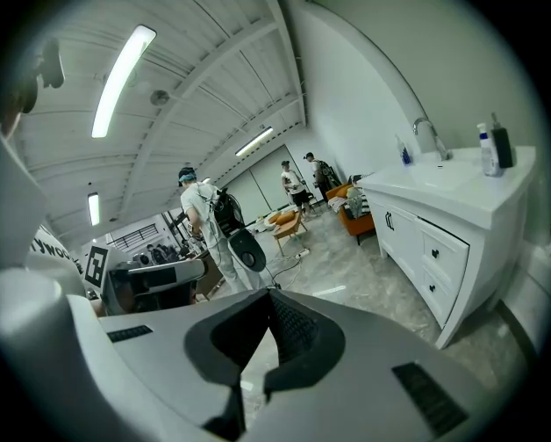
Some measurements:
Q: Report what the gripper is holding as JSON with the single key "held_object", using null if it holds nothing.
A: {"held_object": null}
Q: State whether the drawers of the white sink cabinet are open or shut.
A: shut
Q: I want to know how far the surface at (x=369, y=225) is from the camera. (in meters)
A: roughly 1.40 m
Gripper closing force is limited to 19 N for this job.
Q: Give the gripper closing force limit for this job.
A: 19 N
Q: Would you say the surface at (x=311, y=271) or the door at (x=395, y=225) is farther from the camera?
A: the surface at (x=311, y=271)
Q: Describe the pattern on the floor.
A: grey, marble-like veining
